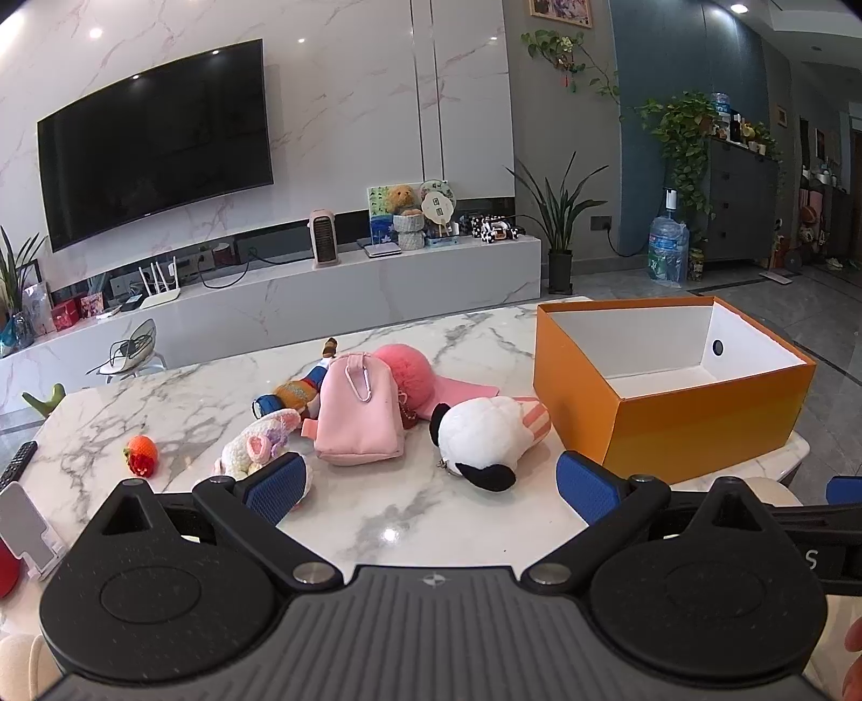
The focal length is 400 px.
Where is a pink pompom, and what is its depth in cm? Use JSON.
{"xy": [411, 368], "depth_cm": 46.3}
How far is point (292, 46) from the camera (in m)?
1.351
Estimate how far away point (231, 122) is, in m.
1.351
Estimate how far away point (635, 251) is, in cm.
242.0
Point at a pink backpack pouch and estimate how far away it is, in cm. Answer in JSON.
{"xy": [357, 427], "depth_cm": 41.0}
